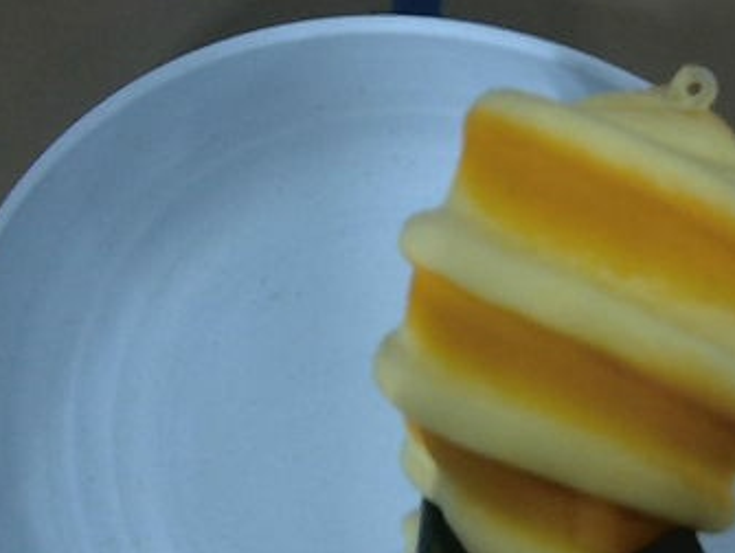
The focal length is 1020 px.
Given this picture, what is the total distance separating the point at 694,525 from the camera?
5.01 inches

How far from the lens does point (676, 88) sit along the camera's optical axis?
0.141m

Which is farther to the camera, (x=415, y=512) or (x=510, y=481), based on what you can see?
(x=415, y=512)

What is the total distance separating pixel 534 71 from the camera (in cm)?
17.4

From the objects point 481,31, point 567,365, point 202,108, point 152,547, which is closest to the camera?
point 567,365

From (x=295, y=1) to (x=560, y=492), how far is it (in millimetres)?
122

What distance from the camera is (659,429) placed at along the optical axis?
0.405 feet

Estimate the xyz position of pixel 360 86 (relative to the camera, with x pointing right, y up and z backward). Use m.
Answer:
(-0.001, 0.036, -0.192)

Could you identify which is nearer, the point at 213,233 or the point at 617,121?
the point at 617,121

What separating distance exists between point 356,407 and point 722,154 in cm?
11.4

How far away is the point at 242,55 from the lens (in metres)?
0.185

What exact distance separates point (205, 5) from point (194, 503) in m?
0.112

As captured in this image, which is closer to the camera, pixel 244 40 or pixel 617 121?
pixel 617 121

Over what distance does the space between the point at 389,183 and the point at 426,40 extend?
0.125 ft

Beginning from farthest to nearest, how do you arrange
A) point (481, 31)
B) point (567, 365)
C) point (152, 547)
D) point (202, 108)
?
point (152, 547) > point (202, 108) > point (481, 31) > point (567, 365)

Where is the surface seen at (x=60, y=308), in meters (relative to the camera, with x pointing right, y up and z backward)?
(-0.065, -0.006, -0.225)

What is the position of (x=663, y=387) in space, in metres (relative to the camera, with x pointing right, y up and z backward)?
(0.036, -0.014, -0.123)

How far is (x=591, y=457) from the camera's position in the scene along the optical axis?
0.405 feet

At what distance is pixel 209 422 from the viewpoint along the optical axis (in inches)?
9.30

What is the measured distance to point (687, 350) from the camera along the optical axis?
0.401 feet

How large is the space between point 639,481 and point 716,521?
1.3 centimetres

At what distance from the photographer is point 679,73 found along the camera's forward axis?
181 mm
